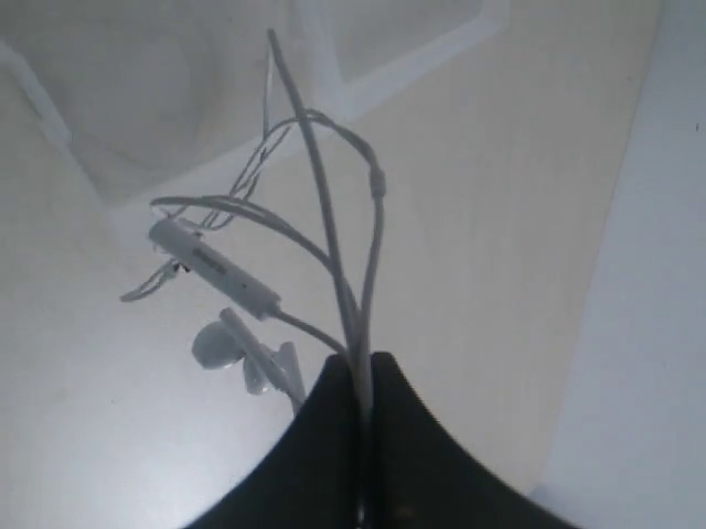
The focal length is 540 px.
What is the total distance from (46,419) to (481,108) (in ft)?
0.790

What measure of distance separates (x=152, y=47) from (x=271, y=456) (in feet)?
0.450

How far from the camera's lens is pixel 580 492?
0.623 m

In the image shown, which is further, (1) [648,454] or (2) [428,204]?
(1) [648,454]

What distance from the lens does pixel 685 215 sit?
384 mm

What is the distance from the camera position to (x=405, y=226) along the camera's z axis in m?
0.290

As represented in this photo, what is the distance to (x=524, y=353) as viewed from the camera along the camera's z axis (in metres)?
0.468

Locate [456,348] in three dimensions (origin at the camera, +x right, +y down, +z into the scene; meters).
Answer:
(0.075, 0.076, 0.390)

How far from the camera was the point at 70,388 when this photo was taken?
0.212m

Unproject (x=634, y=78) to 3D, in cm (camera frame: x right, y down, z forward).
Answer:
(18.8, -10.9, 36.4)

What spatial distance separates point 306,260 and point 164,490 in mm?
136

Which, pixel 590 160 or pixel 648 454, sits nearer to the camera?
pixel 590 160

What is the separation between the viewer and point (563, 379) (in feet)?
1.848

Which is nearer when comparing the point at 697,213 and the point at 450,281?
the point at 450,281

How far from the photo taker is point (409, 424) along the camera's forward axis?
86 mm

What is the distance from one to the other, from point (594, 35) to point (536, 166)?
80mm

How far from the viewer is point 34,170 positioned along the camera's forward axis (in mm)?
167
